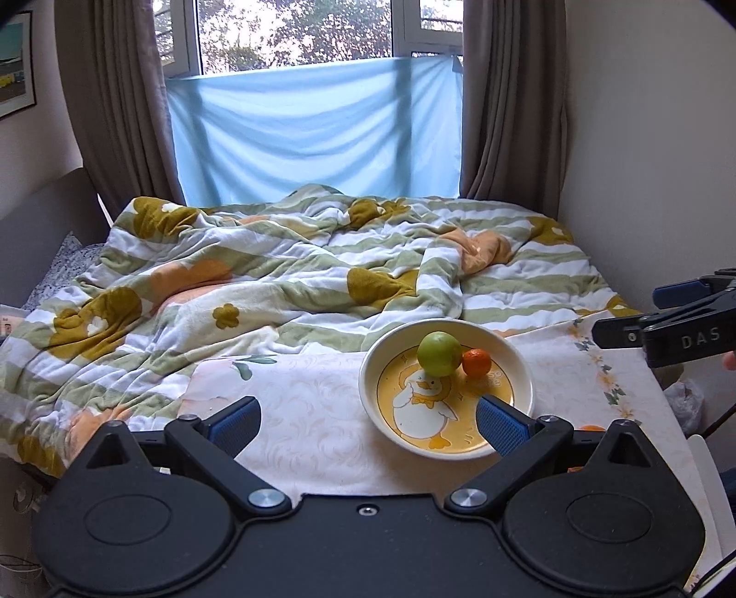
Comparing how far pixel (244, 88) and pixel (439, 292) are from the camera, the nearer is pixel (439, 292).
Comparing how far pixel (554, 110) and pixel (597, 352) are from the camera, the nearer is pixel (597, 352).
Comparing how far pixel (498, 99) and pixel (409, 282) are from the camera, the nearer is pixel (409, 282).
A straight line from pixel (498, 99) to pixel (597, 352) would be 112.5 cm long.
Pixel (567, 64) is at a depth of 89.6 cm.
Taking depth into account, pixel (409, 282) and pixel (554, 110) are 100.4 cm apart.
Pixel (244, 88) lies at a distance from pixel (439, 292) of about 122.2 cm.
